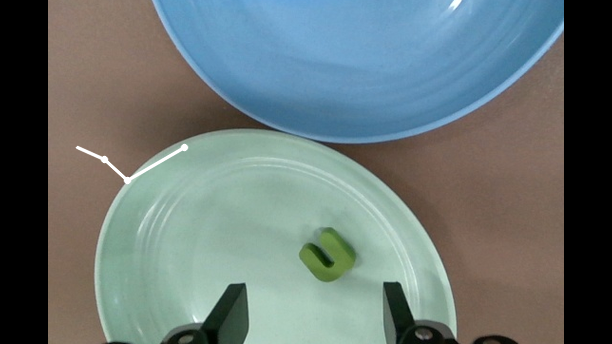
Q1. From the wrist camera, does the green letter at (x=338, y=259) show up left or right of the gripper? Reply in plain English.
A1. Right, I think.

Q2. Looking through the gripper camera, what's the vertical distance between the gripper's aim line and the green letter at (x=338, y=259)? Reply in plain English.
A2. Move 0.5 centimeters up.

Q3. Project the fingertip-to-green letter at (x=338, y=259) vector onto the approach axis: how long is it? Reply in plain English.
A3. Looks like 3.3 centimeters.

